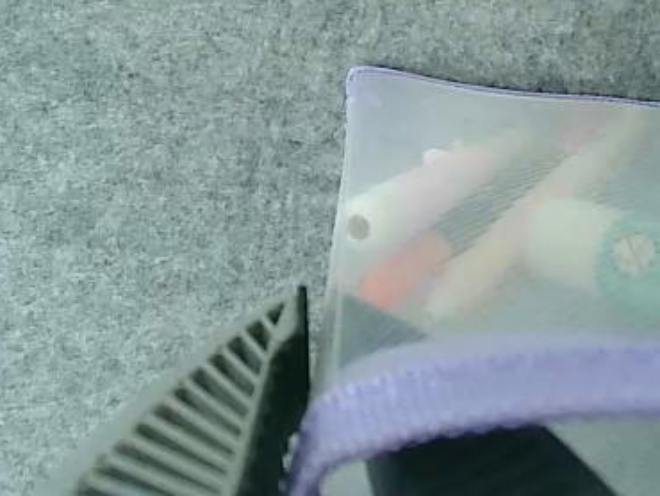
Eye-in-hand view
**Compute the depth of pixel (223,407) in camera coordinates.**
~0.105 m

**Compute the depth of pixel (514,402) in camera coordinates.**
~0.090 m

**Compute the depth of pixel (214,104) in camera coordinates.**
~0.287 m

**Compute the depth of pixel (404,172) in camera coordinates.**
~0.265 m

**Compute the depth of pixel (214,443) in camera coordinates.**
~0.097 m

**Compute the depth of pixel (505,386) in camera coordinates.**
~0.091 m

